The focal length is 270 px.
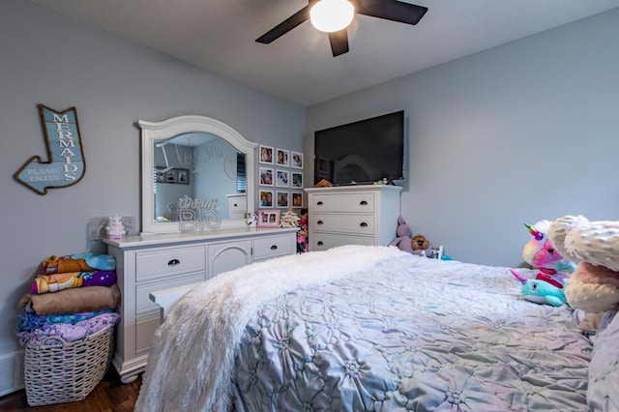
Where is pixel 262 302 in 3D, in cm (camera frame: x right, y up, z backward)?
(-18, -36, -102)

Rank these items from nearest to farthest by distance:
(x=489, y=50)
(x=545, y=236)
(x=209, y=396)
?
1. (x=209, y=396)
2. (x=545, y=236)
3. (x=489, y=50)

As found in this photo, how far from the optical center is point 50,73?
74.5 inches

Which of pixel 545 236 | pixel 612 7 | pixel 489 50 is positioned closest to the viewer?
pixel 545 236

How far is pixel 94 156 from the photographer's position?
206 cm

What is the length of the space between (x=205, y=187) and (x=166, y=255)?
35.9 inches

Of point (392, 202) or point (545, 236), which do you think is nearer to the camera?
point (545, 236)

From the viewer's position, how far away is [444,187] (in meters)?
2.63

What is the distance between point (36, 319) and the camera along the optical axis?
160cm

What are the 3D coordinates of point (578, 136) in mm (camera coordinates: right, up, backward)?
(1989, 511, -2006)

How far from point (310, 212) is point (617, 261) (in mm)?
2681

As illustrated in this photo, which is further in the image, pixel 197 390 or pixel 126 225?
pixel 126 225

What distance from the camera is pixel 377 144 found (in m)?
2.88

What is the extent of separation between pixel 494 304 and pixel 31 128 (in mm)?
2835

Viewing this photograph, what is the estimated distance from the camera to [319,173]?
11.0 feet

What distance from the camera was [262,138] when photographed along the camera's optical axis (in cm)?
325

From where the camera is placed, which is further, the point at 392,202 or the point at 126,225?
the point at 392,202

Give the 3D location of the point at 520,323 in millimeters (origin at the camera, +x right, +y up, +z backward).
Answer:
(675, -375, -868)

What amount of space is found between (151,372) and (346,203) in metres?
2.14

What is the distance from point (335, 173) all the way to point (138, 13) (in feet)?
7.29

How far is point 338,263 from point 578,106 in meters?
2.17

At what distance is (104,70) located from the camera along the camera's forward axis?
6.94 feet

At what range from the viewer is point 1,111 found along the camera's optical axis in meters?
1.73
